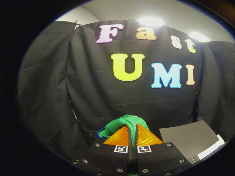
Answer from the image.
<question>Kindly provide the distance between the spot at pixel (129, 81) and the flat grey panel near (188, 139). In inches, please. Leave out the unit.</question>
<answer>29.6</answer>
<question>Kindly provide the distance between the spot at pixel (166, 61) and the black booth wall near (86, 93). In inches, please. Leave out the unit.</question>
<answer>36.0</answer>
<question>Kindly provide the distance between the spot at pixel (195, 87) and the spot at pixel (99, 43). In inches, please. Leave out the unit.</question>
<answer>52.4</answer>
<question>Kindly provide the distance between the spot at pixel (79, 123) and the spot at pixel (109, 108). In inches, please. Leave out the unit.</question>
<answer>17.5</answer>
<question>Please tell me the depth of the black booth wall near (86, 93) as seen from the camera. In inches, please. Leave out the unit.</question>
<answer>30.4</answer>
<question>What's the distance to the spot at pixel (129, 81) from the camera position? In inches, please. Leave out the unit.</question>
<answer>31.5</answer>
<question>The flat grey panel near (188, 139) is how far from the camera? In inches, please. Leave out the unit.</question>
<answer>7.9</answer>
